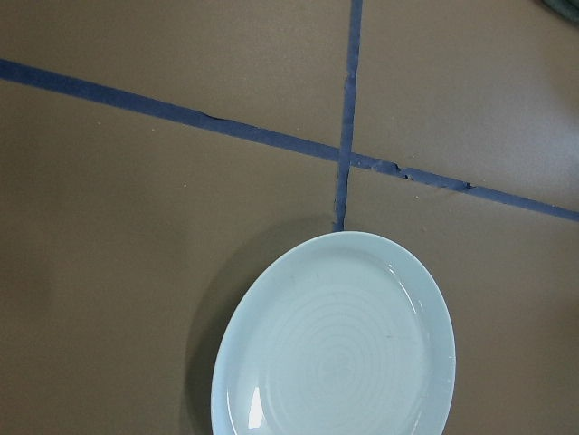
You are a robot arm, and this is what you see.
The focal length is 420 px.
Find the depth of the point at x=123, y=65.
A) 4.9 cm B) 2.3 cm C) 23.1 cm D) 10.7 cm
C
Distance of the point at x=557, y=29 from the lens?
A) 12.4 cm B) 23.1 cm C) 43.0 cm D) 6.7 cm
C
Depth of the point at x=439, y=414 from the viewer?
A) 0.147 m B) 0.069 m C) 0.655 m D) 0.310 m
D
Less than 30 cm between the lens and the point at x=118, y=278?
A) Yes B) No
A
